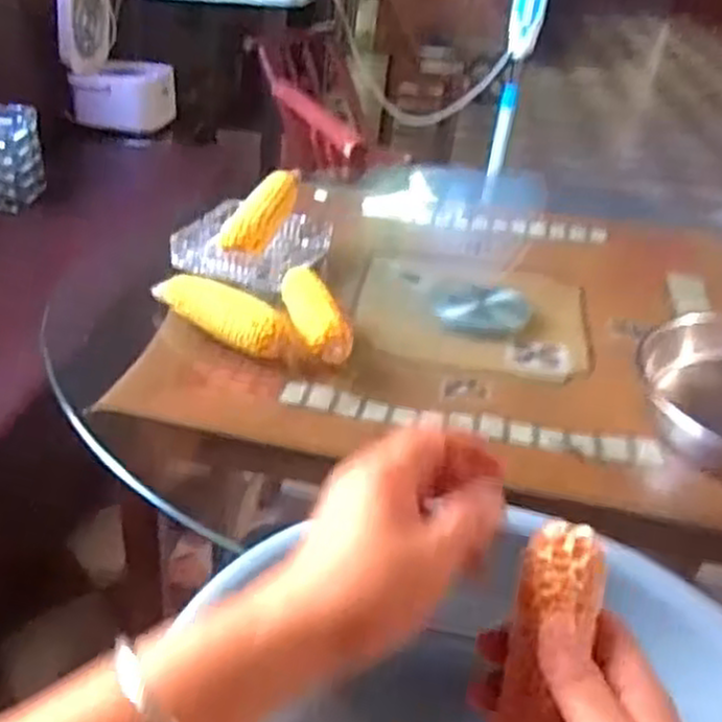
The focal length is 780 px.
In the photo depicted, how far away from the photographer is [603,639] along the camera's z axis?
340mm

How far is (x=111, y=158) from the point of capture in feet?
6.553

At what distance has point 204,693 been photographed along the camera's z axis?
271 millimetres

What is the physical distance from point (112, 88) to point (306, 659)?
1.883 metres

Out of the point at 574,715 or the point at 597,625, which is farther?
the point at 597,625

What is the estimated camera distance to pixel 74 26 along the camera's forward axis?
1851mm

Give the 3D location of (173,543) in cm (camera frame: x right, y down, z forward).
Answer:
(-18.6, 18.3, 74.2)

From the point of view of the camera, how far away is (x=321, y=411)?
28.00 inches

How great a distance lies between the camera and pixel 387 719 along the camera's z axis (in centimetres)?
47.2

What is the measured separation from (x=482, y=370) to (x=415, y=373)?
0.069 metres

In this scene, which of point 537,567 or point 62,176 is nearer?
point 537,567

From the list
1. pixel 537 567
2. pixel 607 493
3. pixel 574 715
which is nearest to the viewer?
pixel 574 715

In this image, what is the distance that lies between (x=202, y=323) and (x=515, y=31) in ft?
6.227

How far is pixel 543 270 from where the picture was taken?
1030 millimetres

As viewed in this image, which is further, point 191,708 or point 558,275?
point 558,275

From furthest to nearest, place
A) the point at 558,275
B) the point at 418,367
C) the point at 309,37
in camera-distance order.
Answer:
the point at 309,37 → the point at 558,275 → the point at 418,367

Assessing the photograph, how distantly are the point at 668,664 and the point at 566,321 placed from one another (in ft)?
1.771

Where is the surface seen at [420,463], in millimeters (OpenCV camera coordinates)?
(24, 45, 338)

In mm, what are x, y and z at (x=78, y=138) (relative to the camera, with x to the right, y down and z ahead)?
(-717, -560, 1933)

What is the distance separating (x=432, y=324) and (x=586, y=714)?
60.6 centimetres

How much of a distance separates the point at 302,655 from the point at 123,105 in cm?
189.2

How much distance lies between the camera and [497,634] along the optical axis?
350 millimetres

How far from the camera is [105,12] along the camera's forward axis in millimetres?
1908
